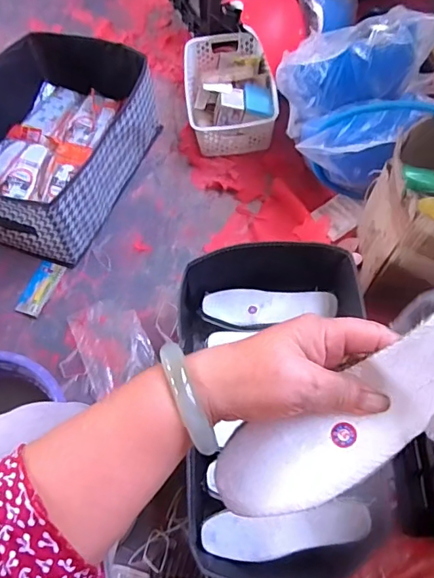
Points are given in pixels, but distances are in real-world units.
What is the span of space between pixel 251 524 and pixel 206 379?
0.454m

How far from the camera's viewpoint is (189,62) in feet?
3.899

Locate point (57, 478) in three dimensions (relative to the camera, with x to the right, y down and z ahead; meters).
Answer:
(-0.094, 0.111, 0.268)

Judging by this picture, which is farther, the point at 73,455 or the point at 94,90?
the point at 94,90

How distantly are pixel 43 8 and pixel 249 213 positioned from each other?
2.973 ft

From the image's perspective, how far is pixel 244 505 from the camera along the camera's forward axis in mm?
298

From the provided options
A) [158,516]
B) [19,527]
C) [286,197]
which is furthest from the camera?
[286,197]

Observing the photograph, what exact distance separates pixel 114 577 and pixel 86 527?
0.541 m

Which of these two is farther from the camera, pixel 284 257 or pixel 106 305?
pixel 106 305

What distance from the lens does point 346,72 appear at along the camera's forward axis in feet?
2.816

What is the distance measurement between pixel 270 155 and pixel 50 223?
52.1 centimetres

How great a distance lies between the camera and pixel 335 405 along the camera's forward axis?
0.914 ft

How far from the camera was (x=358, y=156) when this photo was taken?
938 mm

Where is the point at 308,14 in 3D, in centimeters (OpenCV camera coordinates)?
(19.6, -58.6, 108.0)

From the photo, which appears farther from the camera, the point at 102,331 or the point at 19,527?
the point at 102,331

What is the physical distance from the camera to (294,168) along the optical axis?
3.613ft

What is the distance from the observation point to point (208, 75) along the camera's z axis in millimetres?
1131

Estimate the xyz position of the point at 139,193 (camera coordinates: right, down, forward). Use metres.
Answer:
(-0.173, -0.209, 1.080)

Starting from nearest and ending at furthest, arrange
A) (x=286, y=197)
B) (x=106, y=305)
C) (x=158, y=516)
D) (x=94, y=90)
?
(x=158, y=516) → (x=106, y=305) → (x=286, y=197) → (x=94, y=90)

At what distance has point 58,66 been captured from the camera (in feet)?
3.735

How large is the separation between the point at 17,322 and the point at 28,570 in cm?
74.4

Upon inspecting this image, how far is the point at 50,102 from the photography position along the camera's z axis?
1150 millimetres

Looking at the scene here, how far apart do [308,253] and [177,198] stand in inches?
15.48
